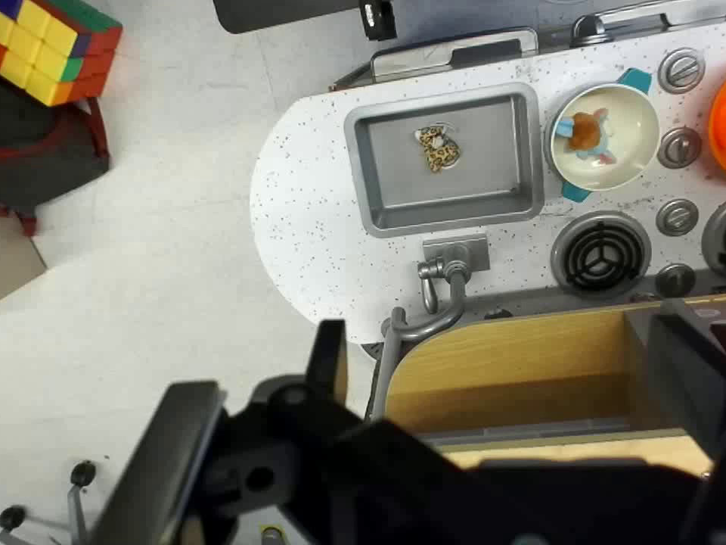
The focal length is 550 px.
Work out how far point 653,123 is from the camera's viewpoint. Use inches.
Approx. 25.4 inches.

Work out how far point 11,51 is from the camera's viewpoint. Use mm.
Approx. 1189 millimeters.

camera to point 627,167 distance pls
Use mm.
Approx. 676 millimeters.

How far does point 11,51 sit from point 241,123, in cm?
Approx. 46.5 centimeters.

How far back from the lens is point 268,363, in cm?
Approx. 162.7 centimeters.

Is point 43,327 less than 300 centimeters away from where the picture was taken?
Yes.

